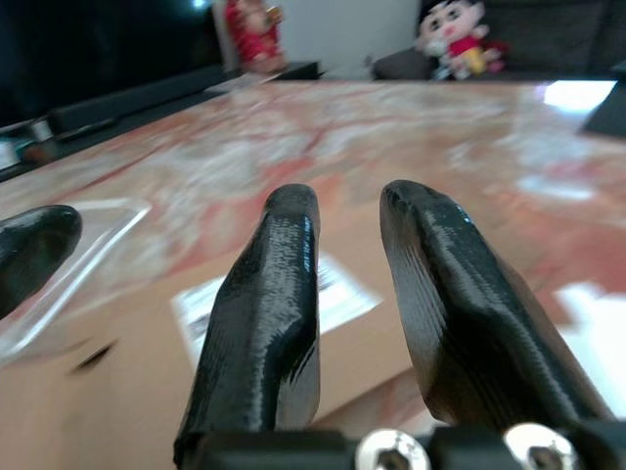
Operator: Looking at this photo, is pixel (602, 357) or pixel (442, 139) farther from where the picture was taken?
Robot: pixel (442, 139)
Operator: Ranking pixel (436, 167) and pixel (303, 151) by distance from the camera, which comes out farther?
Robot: pixel (303, 151)
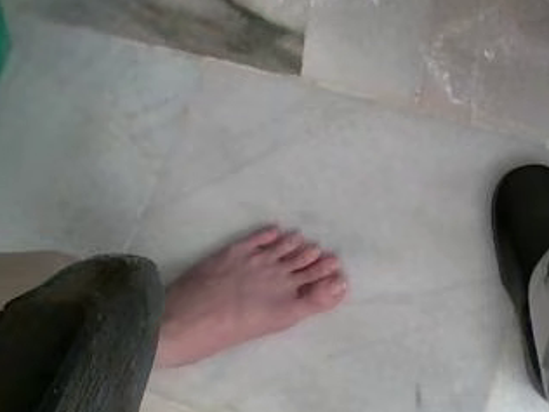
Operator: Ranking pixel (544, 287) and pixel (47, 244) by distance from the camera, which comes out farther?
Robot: pixel (47, 244)
